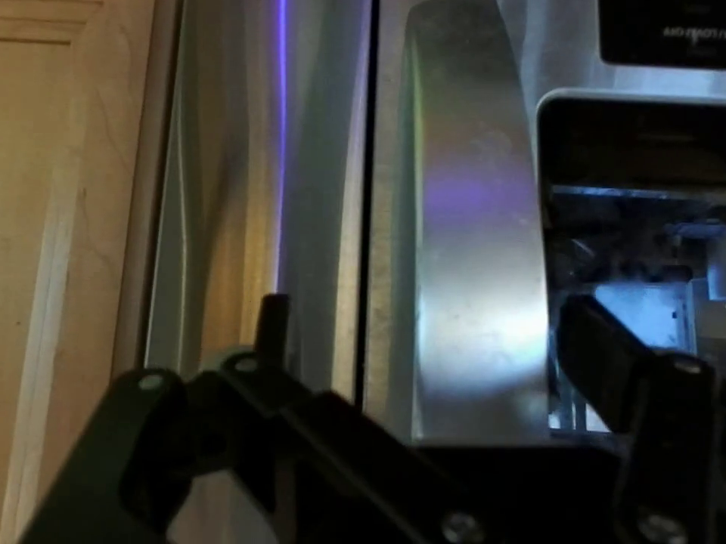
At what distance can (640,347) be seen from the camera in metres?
0.133

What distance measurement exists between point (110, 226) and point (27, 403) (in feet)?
0.304

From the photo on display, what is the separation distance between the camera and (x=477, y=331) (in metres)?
0.147

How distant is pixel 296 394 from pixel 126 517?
3.6cm

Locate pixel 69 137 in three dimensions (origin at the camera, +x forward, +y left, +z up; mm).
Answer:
(279, 153, 70)

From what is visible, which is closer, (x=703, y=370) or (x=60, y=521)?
(x=60, y=521)

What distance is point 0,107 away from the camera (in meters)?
0.284

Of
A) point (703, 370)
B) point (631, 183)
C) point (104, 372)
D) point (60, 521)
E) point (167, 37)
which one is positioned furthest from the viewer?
point (167, 37)

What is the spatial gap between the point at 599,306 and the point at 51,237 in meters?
0.249

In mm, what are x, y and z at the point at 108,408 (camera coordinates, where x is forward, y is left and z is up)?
(98, 47, -25)

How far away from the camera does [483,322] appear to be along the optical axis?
0.147 m

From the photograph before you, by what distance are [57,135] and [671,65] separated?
0.908 ft

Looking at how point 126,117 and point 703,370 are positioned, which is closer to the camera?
point 703,370

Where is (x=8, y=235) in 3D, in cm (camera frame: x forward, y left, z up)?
(27.1, 18.0, 1.9)

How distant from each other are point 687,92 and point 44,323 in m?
0.278

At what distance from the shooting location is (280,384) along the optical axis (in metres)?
0.109

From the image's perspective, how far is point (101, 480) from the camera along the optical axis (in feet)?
0.267

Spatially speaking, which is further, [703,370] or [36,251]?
[36,251]

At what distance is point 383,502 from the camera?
73 mm

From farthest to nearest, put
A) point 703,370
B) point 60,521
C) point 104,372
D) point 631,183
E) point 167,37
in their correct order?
point 167,37
point 104,372
point 631,183
point 703,370
point 60,521

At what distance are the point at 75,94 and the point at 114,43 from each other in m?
0.034

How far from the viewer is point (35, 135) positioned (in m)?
0.283

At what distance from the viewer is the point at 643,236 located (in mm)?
221
